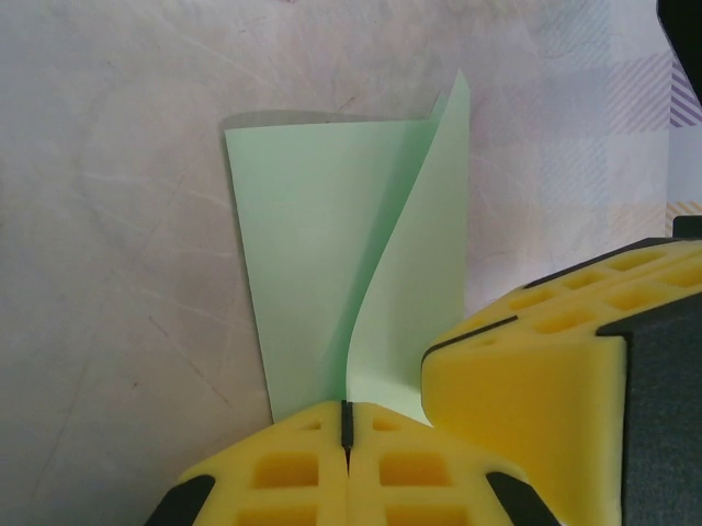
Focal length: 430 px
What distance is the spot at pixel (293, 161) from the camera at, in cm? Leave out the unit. 8.4
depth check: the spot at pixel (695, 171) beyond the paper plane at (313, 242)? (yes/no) Yes
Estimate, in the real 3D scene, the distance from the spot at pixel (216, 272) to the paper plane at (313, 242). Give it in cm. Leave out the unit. 2.2
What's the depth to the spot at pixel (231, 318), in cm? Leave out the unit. 7.7
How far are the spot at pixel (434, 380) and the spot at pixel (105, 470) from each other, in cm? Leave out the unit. 6.0
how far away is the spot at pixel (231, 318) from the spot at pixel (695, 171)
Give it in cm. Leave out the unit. 62.5
